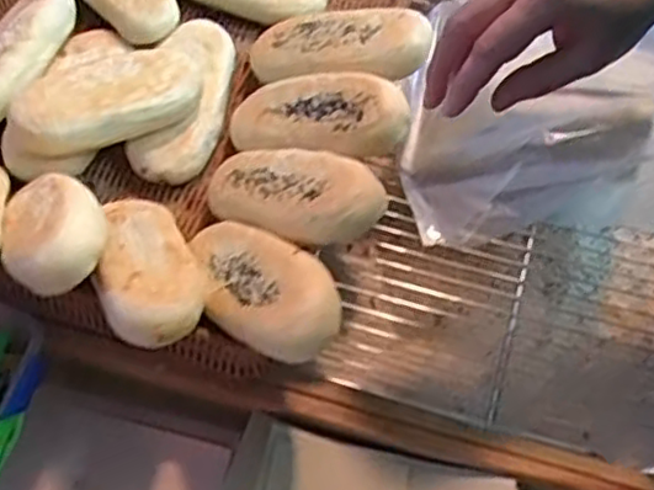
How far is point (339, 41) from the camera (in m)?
0.597
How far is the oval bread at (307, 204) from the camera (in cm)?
54.3
